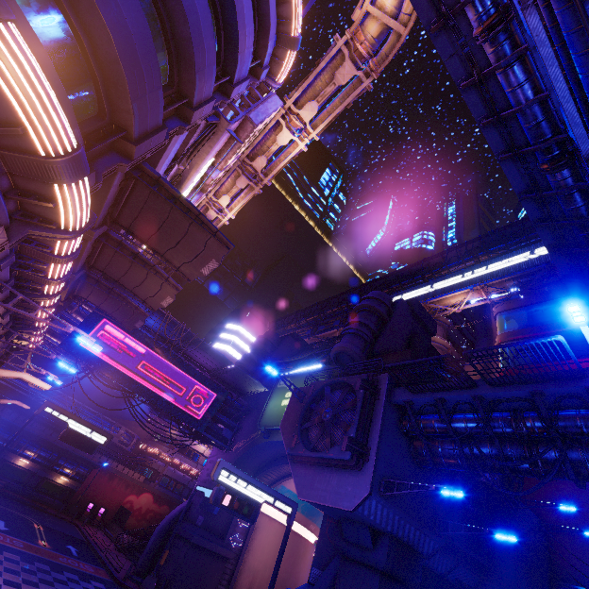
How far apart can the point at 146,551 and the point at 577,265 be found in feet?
119

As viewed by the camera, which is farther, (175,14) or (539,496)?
(539,496)

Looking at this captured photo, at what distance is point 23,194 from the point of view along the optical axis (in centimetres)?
634

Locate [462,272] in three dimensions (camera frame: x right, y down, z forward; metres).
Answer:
(24.52, -3.20, 43.97)

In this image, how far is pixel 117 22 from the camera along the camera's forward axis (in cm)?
675

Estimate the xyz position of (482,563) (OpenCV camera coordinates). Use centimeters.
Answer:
(1034, 1476, 1659)

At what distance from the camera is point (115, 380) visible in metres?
25.2

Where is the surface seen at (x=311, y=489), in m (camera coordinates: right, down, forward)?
(0.80, 8.98, 13.90)

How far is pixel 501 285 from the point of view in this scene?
3957 centimetres

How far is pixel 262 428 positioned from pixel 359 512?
1629 cm

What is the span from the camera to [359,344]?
23.0 metres

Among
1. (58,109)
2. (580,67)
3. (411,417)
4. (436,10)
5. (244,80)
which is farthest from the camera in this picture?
(411,417)

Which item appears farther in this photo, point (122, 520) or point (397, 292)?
point (397, 292)

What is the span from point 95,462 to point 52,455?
6.38m

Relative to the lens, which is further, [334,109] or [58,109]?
[334,109]

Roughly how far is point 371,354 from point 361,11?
67.7ft

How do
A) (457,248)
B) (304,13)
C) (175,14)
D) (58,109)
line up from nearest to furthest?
(58,109) < (175,14) < (304,13) < (457,248)

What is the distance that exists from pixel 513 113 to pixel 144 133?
1157 centimetres

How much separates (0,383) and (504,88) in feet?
175

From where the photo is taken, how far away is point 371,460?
1277 cm

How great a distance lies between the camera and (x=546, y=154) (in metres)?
10.3

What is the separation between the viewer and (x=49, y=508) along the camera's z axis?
35513mm

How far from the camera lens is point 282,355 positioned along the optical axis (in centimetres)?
3837
